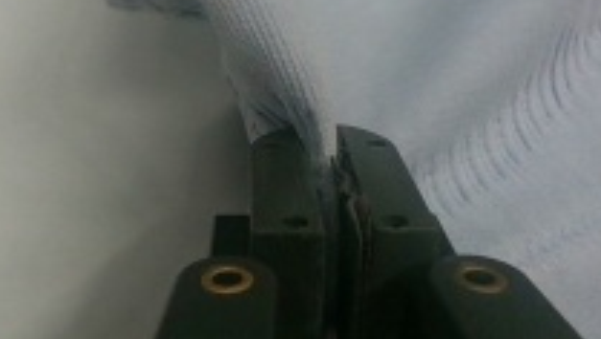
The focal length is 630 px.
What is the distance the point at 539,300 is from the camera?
7.2 centimetres

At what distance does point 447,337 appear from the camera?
0.069 metres

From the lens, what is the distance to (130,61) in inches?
7.67

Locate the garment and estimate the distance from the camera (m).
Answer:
[283, 90], 0.122 m

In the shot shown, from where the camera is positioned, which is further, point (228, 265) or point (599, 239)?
point (599, 239)

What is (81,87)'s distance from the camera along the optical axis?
0.605 feet

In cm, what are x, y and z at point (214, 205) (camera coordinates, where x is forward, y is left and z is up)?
(17.3, 2.4, -1.0)

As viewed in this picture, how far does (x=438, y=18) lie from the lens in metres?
0.208

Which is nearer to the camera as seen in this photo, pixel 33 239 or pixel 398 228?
pixel 398 228

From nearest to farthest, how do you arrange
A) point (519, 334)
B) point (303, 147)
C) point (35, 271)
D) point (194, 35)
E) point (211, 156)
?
point (519, 334), point (303, 147), point (35, 271), point (211, 156), point (194, 35)

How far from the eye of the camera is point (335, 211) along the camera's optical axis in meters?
0.099

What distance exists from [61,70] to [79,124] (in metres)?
0.022

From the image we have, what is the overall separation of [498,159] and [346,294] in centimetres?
12.1

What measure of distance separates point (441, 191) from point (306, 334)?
0.109 meters

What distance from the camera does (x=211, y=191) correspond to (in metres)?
0.176

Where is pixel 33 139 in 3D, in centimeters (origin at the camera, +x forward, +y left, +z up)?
(17.0, 7.5, 0.8)

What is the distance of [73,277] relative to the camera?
0.152 m
